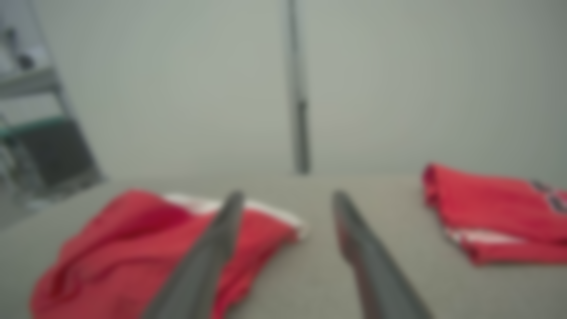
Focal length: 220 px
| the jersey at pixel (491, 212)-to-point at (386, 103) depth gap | 0.401 m |
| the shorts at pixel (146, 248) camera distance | 0.185 m |
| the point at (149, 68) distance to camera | 0.787 m |
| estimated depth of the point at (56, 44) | 0.812 m |
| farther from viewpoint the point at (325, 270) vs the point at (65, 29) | the point at (65, 29) |
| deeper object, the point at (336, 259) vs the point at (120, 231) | the point at (336, 259) |
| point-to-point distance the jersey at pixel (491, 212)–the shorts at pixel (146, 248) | 0.389 m |
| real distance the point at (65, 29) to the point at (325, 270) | 1.229 m |
